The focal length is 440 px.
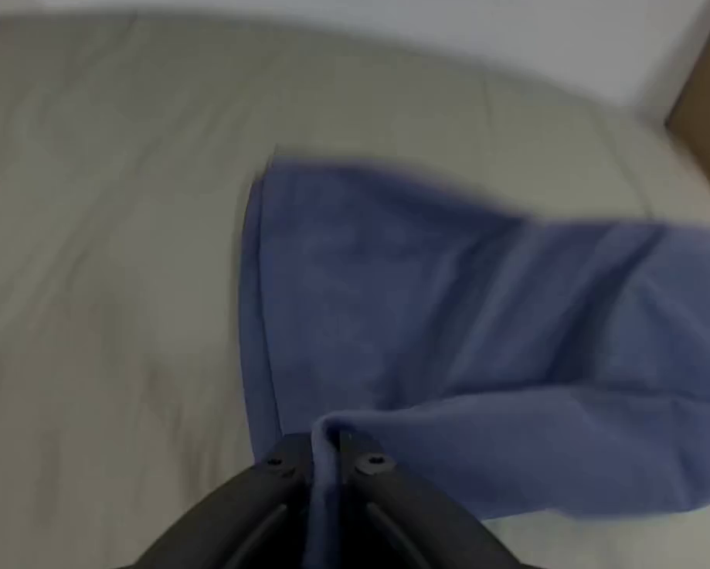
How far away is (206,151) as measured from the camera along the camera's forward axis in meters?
0.310

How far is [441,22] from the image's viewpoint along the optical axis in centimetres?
64.4

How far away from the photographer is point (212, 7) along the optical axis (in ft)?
1.815

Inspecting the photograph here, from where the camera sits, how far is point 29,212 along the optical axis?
9.14 inches

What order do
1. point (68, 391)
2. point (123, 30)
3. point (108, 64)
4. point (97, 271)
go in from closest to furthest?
point (68, 391) < point (97, 271) < point (108, 64) < point (123, 30)

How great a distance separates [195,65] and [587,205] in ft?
1.388

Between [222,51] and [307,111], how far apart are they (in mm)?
162

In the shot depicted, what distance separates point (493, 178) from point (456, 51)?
37.8 cm

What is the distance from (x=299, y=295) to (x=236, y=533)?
0.561ft

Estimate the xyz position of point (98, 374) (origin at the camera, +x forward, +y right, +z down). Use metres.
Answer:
(0.182, -0.120, 0.044)

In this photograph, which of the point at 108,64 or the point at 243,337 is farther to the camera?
the point at 108,64

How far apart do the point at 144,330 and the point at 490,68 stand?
61.8cm

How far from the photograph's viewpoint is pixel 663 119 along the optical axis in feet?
2.453

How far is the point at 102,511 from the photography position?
0.144 metres

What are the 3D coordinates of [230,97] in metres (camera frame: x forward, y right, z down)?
(0.373, -0.114, -0.174)

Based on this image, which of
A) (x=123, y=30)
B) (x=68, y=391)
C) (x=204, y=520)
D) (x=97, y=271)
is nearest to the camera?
(x=204, y=520)

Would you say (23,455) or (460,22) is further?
(460,22)

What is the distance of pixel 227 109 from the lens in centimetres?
35.6

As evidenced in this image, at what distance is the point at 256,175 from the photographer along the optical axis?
11.84 inches

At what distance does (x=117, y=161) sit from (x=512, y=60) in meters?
0.677

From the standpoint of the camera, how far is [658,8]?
592 mm

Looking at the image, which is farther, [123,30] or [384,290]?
[123,30]

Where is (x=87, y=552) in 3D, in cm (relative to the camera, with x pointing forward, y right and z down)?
(13.2, -10.2, 10.8)
